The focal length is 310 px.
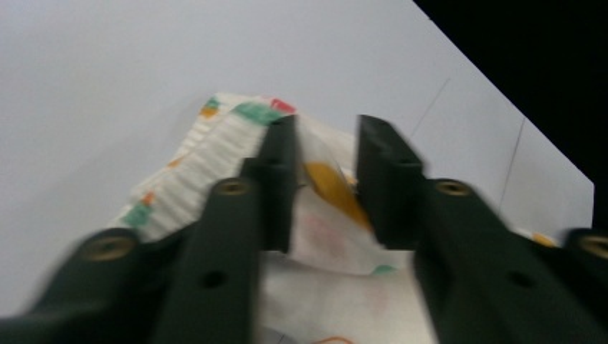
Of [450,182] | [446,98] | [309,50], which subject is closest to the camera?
[450,182]

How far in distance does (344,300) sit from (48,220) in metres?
0.128

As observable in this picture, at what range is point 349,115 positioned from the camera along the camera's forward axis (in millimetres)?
207

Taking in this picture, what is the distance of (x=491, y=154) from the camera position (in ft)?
0.866

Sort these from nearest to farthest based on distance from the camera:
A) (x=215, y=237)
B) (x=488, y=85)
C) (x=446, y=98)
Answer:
(x=215, y=237), (x=446, y=98), (x=488, y=85)

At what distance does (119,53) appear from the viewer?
0.495 feet

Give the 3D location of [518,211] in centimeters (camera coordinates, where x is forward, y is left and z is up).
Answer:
(24.9, -17.5, -3.2)

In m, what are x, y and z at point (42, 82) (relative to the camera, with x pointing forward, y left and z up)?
(0.130, 0.110, 0.038)

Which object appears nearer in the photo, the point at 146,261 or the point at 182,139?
the point at 146,261

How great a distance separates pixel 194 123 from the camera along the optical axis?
139 millimetres

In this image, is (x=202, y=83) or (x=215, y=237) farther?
(x=202, y=83)

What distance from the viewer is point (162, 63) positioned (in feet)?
0.523

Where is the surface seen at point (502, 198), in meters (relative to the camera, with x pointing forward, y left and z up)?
(0.247, -0.160, -0.022)

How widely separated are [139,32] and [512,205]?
11.33 inches

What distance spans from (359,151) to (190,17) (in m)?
0.136

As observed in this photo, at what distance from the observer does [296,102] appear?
0.624 ft

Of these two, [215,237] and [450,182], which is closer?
[215,237]

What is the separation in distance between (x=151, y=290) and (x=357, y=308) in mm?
116

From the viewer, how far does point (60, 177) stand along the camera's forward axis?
0.392 ft

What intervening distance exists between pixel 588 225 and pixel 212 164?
1.150 feet

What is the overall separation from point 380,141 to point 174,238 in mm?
66

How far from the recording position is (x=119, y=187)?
0.419ft

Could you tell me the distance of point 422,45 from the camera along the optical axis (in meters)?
0.285
